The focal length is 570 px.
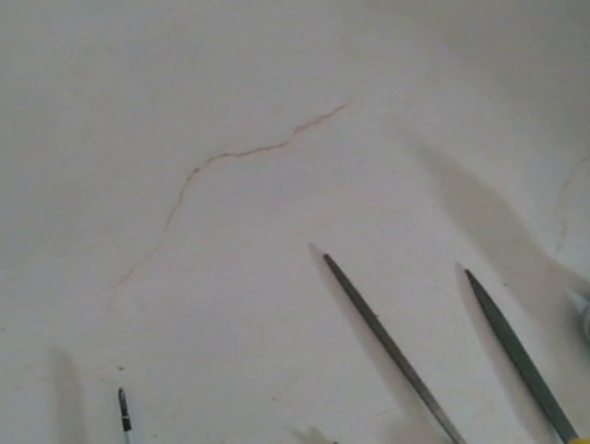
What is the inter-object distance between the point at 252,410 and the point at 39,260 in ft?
0.318

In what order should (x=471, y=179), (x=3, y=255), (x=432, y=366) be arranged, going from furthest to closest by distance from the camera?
(x=471, y=179) → (x=432, y=366) → (x=3, y=255)

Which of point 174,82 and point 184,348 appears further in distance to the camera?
point 174,82

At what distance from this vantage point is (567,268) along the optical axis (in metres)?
0.242

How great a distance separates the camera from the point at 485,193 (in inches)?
9.56

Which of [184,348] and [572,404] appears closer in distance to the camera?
[184,348]

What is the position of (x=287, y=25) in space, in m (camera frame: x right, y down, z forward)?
(-0.004, -0.082, 0.243)

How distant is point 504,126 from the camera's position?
251 mm

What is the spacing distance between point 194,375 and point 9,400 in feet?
0.218

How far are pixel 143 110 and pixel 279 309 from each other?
9.5cm

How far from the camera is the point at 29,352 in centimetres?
19.7

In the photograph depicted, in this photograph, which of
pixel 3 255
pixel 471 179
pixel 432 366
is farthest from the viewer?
pixel 471 179

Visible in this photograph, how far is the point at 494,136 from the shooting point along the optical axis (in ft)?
0.818

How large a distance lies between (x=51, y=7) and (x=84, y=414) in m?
0.159

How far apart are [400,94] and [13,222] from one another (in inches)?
6.45

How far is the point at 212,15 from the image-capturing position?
0.238 m

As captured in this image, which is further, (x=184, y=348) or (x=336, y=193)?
(x=336, y=193)

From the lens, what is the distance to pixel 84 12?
0.228 m

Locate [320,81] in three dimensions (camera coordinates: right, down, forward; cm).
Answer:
(1.0, -5.8, 24.0)

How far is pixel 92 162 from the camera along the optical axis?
216mm

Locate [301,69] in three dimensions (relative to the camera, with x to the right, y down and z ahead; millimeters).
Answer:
(2, -63, 240)

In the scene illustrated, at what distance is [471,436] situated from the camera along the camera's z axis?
0.220 meters

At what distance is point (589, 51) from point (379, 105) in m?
0.105
